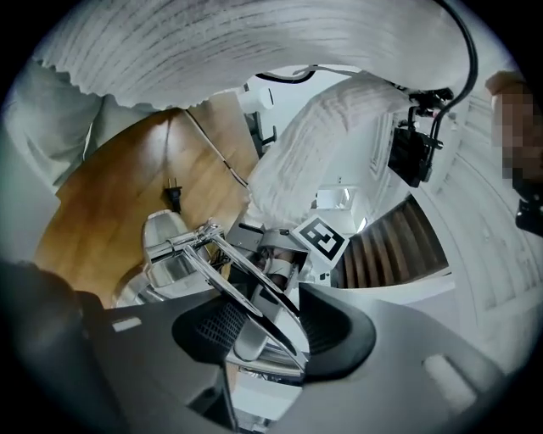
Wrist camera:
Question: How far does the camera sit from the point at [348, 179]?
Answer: Approx. 285 centimetres.

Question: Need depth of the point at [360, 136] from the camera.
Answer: Approx. 203 centimetres.

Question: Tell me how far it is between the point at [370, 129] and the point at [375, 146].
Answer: Approx. 37 centimetres.

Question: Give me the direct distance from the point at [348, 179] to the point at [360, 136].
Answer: Approx. 108 centimetres.

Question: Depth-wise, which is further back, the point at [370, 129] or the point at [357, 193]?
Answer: The point at [357, 193].

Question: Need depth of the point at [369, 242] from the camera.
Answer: Approx. 206 centimetres.

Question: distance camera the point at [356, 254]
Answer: Approx. 219 centimetres.

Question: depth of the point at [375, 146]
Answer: Approx. 202 centimetres.

